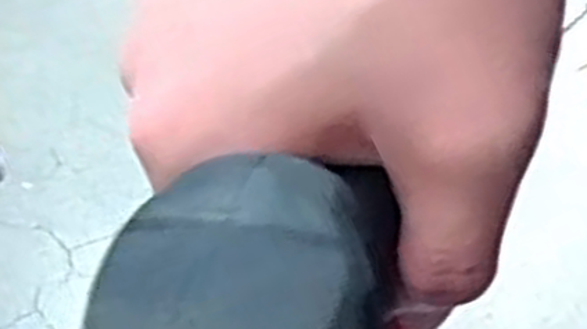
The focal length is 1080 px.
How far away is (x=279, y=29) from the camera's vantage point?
0.196m

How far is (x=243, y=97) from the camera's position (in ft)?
0.651

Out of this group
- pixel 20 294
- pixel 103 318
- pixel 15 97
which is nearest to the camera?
pixel 103 318

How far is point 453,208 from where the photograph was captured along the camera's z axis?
20.9 centimetres

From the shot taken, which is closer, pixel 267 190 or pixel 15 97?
pixel 267 190

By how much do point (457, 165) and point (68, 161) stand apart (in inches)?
18.84

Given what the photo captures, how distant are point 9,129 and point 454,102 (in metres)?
0.509

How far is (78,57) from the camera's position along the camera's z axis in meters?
0.717

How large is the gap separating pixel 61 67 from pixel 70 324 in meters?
0.206

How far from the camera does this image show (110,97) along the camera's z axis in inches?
27.01

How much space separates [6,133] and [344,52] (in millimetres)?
502

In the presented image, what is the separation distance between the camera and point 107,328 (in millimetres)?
166

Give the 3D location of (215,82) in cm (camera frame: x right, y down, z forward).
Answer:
(-1.4, -1.5, 20.1)

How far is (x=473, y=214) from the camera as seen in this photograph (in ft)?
0.693

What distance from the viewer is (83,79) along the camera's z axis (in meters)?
0.701

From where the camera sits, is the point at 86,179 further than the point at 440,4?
Yes

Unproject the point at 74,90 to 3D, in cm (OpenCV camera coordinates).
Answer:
(-14.1, -4.7, 69.4)

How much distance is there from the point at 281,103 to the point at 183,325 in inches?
2.07

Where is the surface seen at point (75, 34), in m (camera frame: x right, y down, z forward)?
(-0.148, -0.088, 0.733)

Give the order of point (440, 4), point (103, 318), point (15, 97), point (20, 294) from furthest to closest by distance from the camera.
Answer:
point (15, 97) > point (20, 294) > point (440, 4) > point (103, 318)

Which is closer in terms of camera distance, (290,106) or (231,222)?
(231,222)

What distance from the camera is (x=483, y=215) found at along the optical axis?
0.696ft

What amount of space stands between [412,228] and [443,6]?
48 mm
